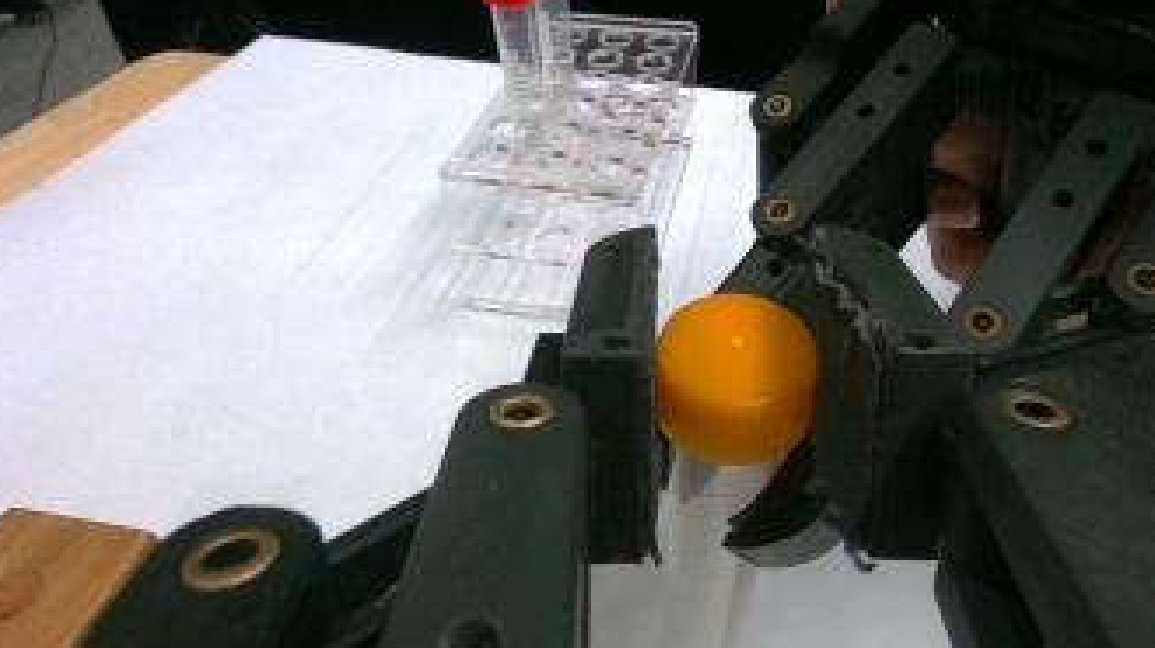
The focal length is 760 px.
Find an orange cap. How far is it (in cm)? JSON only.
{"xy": [736, 345], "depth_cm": 9.6}
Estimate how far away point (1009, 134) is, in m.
0.153
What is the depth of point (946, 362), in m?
0.070
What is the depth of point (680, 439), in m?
0.097
